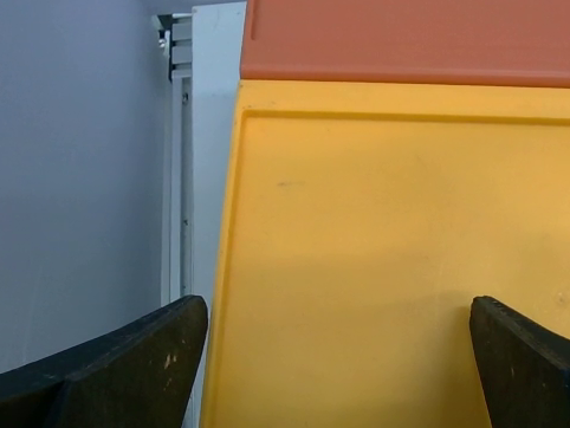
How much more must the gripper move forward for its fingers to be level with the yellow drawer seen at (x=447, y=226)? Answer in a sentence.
The fingertips would come level with the yellow drawer seen at (x=447, y=226) after a forward move of 2.9 cm.
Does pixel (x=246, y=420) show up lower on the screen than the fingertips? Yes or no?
Yes.
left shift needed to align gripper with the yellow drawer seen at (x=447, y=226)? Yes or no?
No.
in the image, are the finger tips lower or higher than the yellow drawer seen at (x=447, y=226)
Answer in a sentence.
In the image, the finger tips appear lower than the yellow drawer seen at (x=447, y=226).
